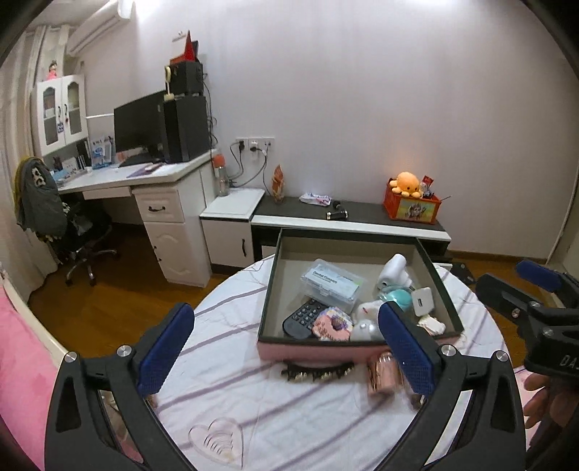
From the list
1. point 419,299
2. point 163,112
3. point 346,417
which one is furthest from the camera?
point 163,112

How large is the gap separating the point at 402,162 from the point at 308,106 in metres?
0.69

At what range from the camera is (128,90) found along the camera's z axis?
3.704 ft

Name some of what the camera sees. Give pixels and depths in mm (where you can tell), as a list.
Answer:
- black tower case (186,129): 1020 mm
- grey jacket (47,210)
- black computer monitor (139,121): 1121 mm

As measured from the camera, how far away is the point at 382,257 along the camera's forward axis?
429mm

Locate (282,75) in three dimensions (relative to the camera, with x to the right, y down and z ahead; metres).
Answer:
(-0.008, -0.956, 1.057)

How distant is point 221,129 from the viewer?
1285 mm

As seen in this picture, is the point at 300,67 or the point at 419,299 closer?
the point at 419,299

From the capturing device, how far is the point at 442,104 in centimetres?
96.1

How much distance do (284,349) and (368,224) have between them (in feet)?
3.47

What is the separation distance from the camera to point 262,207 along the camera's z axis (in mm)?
1324

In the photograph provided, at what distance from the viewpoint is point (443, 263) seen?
1098 mm

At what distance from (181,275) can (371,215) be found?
122.7 centimetres

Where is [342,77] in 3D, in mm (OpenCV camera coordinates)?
(340, -938, 1016)

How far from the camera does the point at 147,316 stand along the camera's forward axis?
3.582ft

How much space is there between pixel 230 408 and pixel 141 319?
119.9 cm

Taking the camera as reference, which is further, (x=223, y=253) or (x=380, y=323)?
(x=223, y=253)

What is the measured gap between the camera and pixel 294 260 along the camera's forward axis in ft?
1.42
